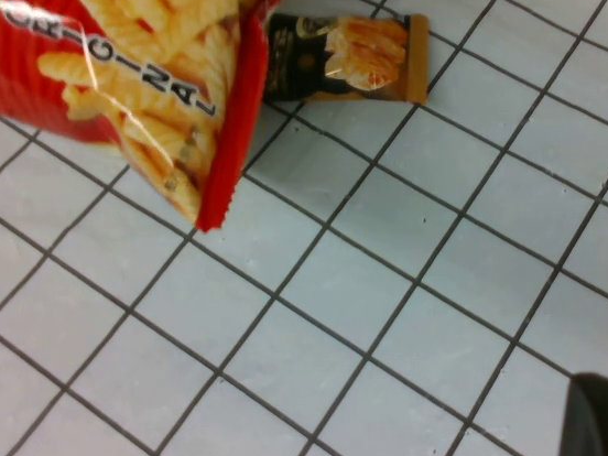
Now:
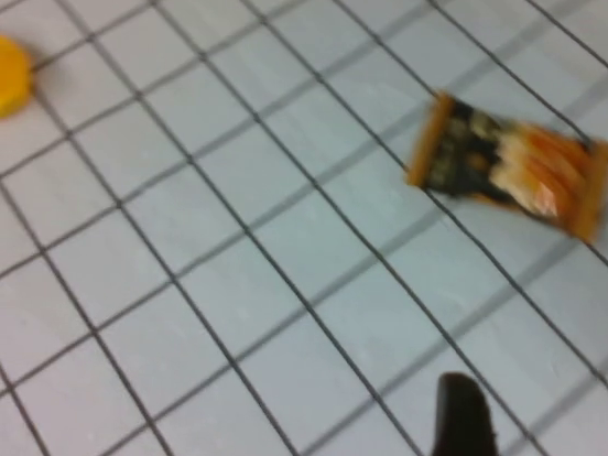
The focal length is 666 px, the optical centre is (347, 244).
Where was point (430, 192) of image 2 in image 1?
[272, 102]
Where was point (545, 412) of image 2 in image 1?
[423, 257]
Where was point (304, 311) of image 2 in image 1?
[188, 238]
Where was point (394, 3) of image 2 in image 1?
out of view
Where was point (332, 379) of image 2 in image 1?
[230, 289]
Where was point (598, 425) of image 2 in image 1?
[470, 254]
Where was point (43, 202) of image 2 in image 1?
out of view
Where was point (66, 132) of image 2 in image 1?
out of view
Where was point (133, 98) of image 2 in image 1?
out of view
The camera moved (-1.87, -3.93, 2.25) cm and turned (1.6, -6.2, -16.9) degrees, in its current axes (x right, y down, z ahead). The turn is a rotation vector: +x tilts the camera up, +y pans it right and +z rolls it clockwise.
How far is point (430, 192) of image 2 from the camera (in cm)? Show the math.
Match in image 1: (272, 102)
Lens distortion: small
Corrected for the turn = (272, 102) rotated by (-1.6, 6.2, 16.9) degrees = (385, 116)
Parallax in y = 116 - 192 = -76 px
Pixels from centre = 116 - 244 = -128 px
Depth = (focal length * move down - pixels from centre * move ahead) / parallax = (666 * (-3.93) - (-128) * 2.25) / (-76) = (-2617.38 - (-288)) / (-76) = -2329.38 / (-76) = 30.6 cm
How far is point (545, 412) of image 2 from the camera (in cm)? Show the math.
Match in image 1: (423, 257)
Lens distortion: small
Corrected for the turn = (423, 257) rotated by (-1.6, 6.2, 16.9) degrees = (486, 308)
Parallax in y = 308 - 412 = -104 px
Pixels from centre = 308 - 244 = 64 px
Depth = (focal length * move down - pixels from centre * move ahead) / parallax = (666 * (-3.93) - 64 * 2.25) / (-104) = (-2617.38 - 144) / (-104) = -2761.38 / (-104) = 26.6 cm
